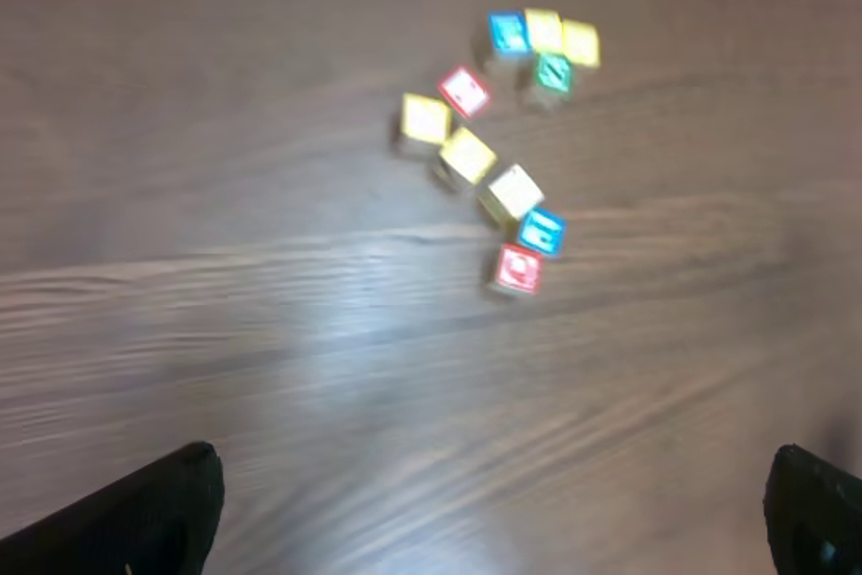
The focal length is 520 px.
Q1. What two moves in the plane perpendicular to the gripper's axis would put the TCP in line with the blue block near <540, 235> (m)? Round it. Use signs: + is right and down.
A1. (+0.04, +0.06)

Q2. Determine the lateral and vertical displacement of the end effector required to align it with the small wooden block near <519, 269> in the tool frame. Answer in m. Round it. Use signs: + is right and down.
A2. (+0.02, +0.08)

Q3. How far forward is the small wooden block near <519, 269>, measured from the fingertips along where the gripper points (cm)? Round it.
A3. 28

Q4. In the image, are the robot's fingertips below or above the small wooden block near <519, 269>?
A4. Below

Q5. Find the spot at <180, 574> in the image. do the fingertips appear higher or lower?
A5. Higher

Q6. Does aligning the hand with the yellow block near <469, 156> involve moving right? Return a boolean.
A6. False

